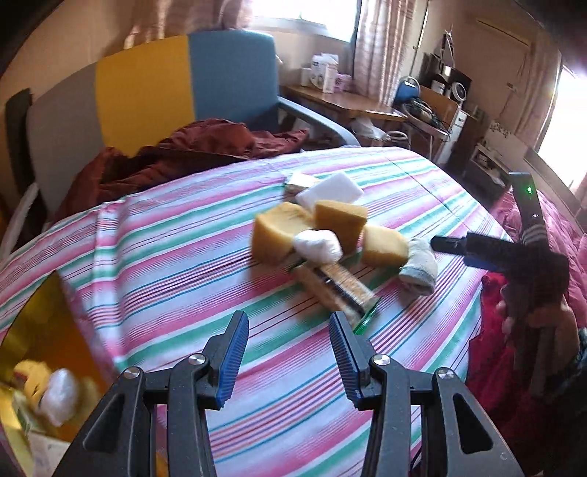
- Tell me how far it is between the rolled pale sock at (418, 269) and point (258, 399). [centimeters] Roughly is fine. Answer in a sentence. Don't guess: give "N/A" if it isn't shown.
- The distance separating the rolled pale sock at (418, 269) and point (258, 399) is roughly 23 centimetres.
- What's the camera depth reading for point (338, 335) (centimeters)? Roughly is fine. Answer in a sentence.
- From the viewpoint of this photo, point (338, 335) is 10 centimetres away.
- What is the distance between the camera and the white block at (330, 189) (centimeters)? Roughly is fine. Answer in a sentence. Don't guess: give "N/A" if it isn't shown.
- The picture puts the white block at (330, 189) at a depth of 34 centimetres.
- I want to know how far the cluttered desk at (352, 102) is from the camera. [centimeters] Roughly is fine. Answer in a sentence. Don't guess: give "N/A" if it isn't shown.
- Along the camera's viewing axis, the cluttered desk at (352, 102) is 90 centimetres out.
